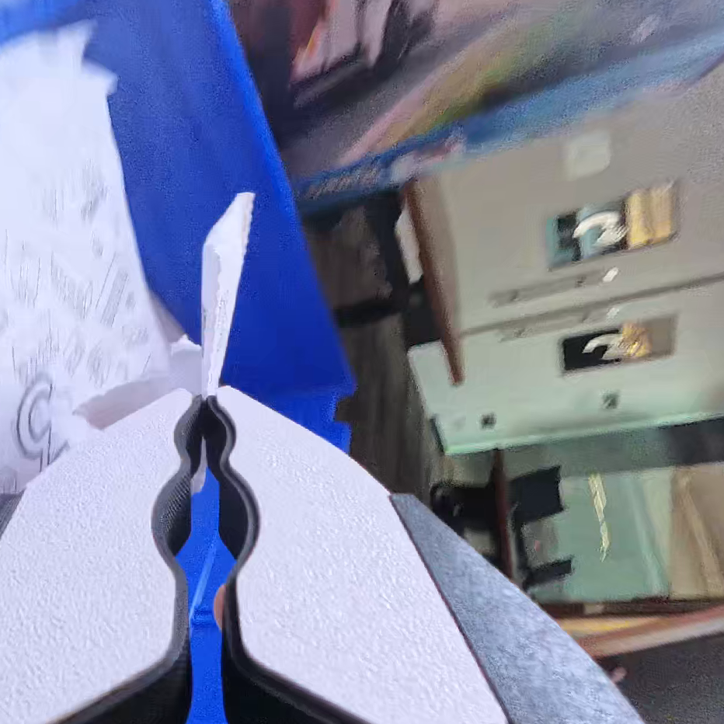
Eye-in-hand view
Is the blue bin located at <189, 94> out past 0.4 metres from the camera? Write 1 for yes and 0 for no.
0
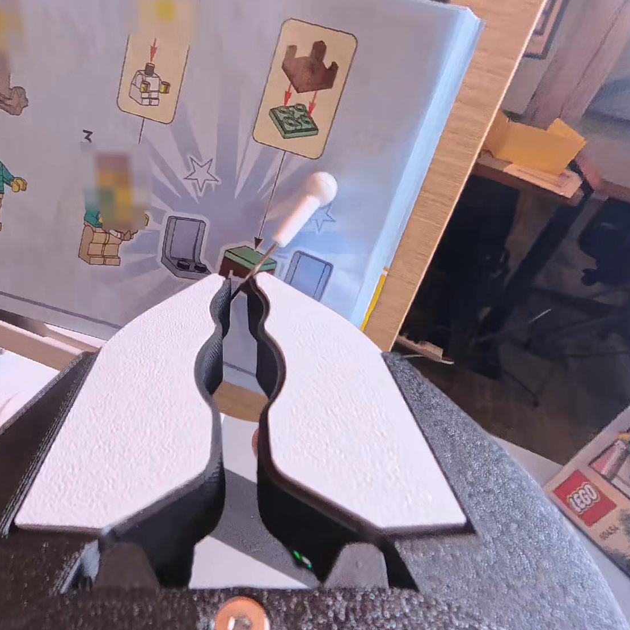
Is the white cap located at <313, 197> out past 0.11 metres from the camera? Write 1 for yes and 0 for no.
1
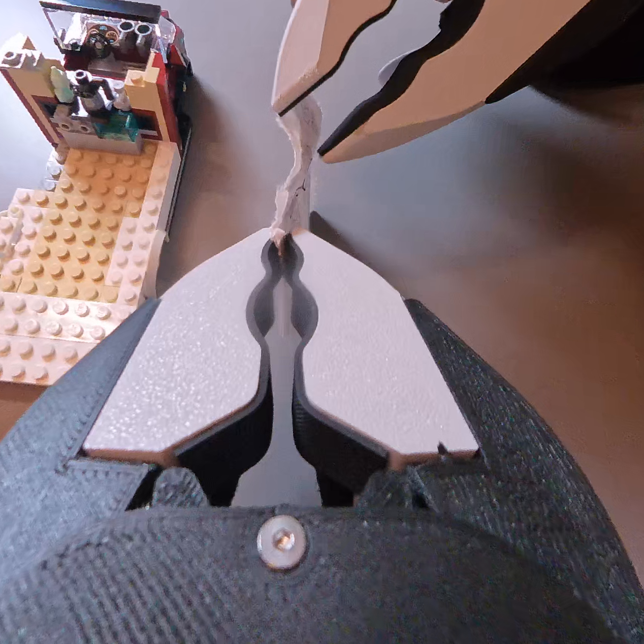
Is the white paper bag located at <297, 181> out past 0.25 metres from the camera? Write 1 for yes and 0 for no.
0
